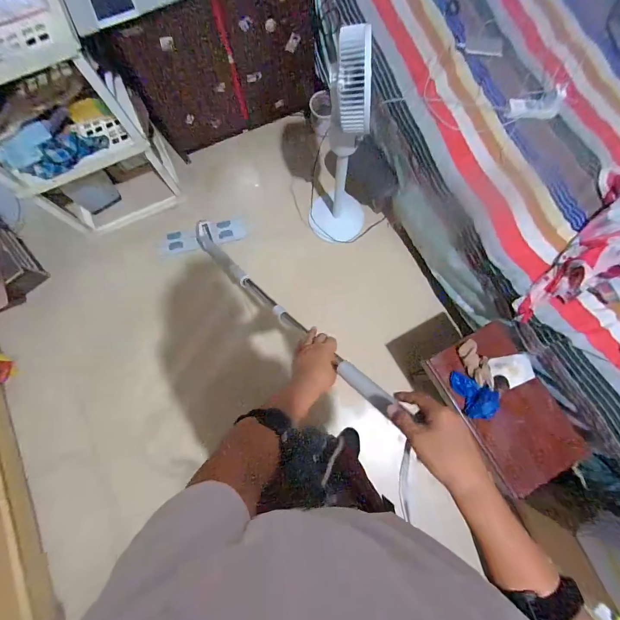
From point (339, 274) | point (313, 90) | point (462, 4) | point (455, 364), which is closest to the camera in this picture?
point (455, 364)

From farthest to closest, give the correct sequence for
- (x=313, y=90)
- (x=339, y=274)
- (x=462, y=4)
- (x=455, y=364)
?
(x=339, y=274) > (x=313, y=90) > (x=462, y=4) > (x=455, y=364)

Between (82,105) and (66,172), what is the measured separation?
260mm

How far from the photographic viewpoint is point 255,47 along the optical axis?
1.25 metres

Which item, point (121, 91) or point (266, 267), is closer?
point (121, 91)

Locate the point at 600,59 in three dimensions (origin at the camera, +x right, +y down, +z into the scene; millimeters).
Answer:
(1029, -887, 1116)

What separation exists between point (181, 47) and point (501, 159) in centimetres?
119.8

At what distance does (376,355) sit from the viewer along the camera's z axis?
69.81 inches

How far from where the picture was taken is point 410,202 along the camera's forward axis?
1.26m

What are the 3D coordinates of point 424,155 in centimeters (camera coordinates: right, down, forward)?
(39.5, -53.2, 108.6)

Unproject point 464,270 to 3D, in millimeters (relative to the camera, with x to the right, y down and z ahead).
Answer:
(570, -144, 1162)

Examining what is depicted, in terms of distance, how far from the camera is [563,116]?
3.440 ft

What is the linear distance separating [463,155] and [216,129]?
1.04 meters

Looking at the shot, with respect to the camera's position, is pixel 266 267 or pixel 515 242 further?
pixel 266 267

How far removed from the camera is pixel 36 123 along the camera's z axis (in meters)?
1.12

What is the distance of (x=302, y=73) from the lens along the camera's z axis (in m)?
1.35

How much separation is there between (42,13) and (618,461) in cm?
198.2

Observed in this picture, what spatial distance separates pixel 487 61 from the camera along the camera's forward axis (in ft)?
3.74

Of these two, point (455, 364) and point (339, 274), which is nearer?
point (455, 364)

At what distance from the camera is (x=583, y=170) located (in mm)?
1011

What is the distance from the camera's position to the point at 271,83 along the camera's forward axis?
1.36 meters

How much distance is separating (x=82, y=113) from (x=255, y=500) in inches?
58.49

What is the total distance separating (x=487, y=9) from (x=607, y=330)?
1.20m
